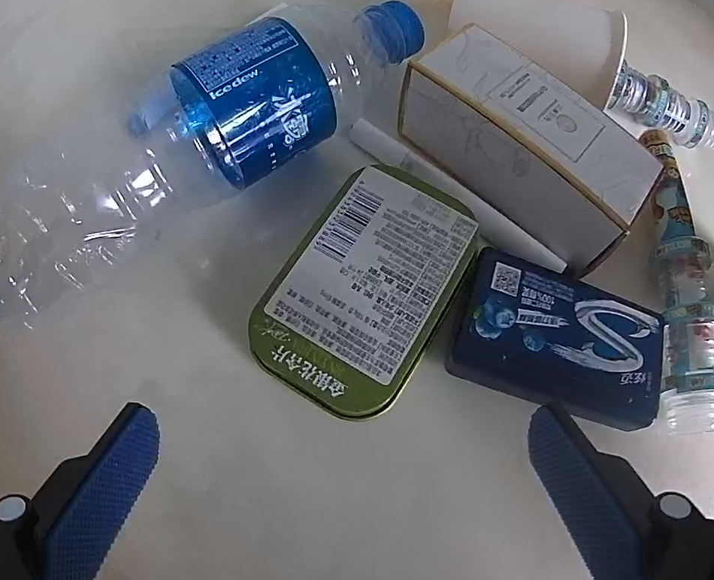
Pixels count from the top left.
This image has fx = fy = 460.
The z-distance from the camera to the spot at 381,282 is 15 centimeters.
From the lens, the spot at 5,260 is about 13 centimeters away.
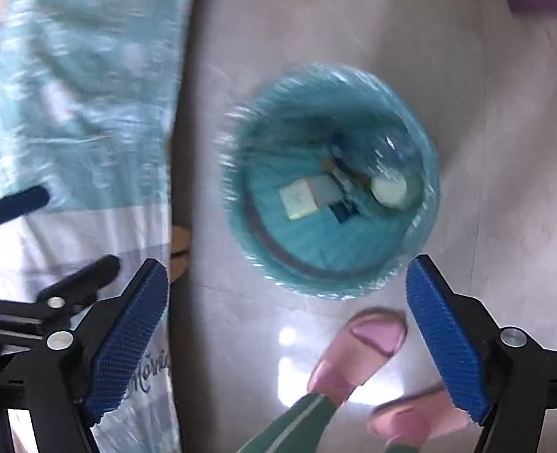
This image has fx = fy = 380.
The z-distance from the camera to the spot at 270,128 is 45 centimeters.
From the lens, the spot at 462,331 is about 9 centimeters away.
